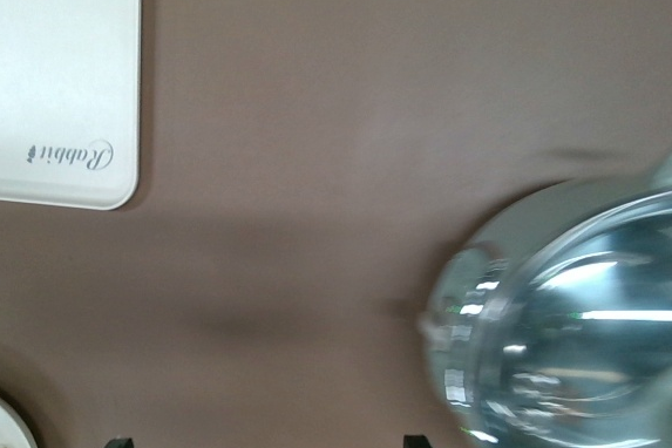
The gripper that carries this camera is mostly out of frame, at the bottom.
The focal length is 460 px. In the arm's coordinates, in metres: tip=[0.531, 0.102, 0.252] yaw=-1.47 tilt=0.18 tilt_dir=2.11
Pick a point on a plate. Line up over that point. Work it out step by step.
Plate: pixel (17, 423)
Spot straight below the gripper: (330, 290)
Gap right in the image ≈ -0.325 m
Gap up in the image ≈ -0.143 m
Image right, in the arm's axes = (cos(yaw), sin(yaw)) = (cos(-1.47), sin(-1.47)) = (0.101, -0.995)
Image up, in the arm's axes = (-sin(yaw), cos(yaw)) = (0.995, 0.101)
Move = gap right * image right + gap up * image up = -0.325 * (0.101, -0.995) + (-0.143) * (0.995, 0.101) = (-0.175, 0.309) m
New position = tip + move = (0.531, 0.102) + (-0.175, 0.309) = (0.356, 0.411) m
Length of the move = sqrt((-0.175)^2 + 0.309^2) = 0.355 m
Lined up already (within 0.02 m)? 0.355 >= 0.02, so no
